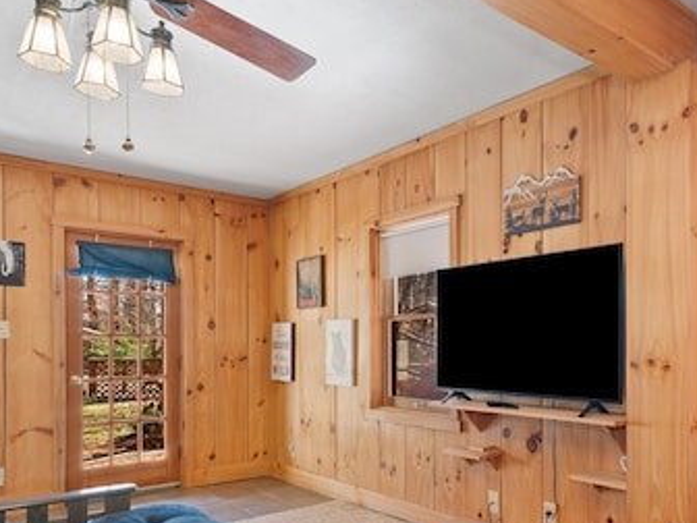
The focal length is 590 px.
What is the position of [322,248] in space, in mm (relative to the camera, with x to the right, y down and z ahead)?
(-174, -88, 4938)

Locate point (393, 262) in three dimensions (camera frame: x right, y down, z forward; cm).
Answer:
(34, 2, 424)

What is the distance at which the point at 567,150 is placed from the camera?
2991mm

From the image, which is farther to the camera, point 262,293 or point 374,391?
point 262,293

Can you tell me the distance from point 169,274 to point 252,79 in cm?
246

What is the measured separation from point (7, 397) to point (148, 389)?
0.98m

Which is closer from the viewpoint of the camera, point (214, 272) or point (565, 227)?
point (565, 227)

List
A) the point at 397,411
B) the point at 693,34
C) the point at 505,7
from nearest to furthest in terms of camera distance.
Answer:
the point at 505,7
the point at 693,34
the point at 397,411

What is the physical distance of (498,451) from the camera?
314 cm

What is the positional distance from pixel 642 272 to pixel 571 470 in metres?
1.09

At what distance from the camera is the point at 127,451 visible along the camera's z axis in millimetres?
5012

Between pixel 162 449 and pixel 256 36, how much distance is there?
3.99m

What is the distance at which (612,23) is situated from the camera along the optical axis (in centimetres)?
206

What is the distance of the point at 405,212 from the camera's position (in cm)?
402

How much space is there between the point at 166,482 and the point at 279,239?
2.30m

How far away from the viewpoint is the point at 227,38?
7.31 ft

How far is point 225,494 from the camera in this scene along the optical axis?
187 inches

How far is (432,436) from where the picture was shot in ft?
12.0

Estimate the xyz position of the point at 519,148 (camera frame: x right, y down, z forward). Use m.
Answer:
(0.98, -0.63, 3.27)

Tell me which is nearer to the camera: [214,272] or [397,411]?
[397,411]

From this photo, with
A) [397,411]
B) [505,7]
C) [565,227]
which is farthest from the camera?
[397,411]

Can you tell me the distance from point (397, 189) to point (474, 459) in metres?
1.93

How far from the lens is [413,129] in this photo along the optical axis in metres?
3.83
